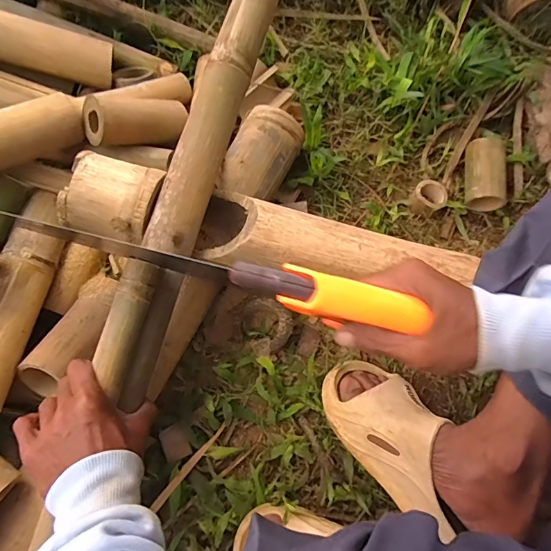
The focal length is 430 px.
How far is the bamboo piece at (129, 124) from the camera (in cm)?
56.1
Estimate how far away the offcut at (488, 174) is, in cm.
65.3
